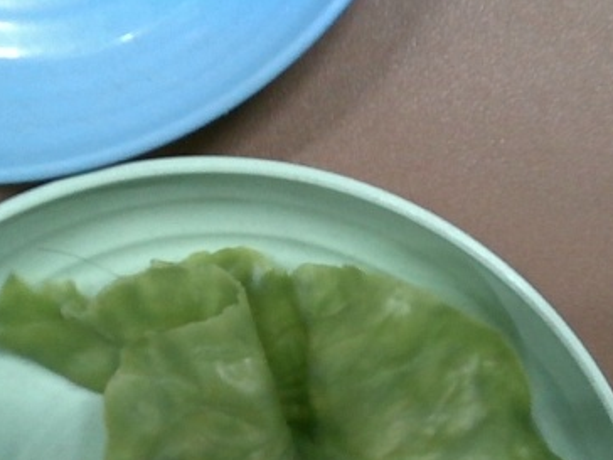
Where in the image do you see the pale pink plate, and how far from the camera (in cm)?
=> not in frame
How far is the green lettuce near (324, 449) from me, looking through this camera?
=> 14.4cm
